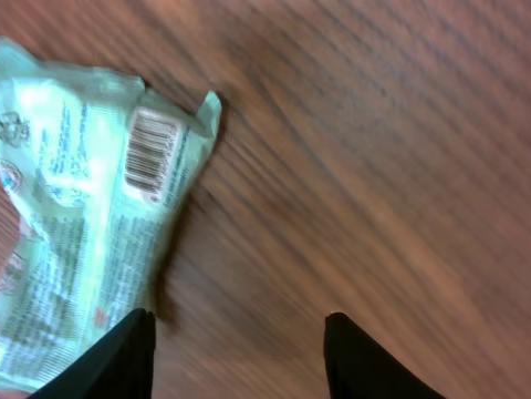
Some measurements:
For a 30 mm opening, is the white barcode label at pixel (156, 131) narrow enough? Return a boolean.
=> true
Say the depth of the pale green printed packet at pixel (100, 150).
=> 117 mm
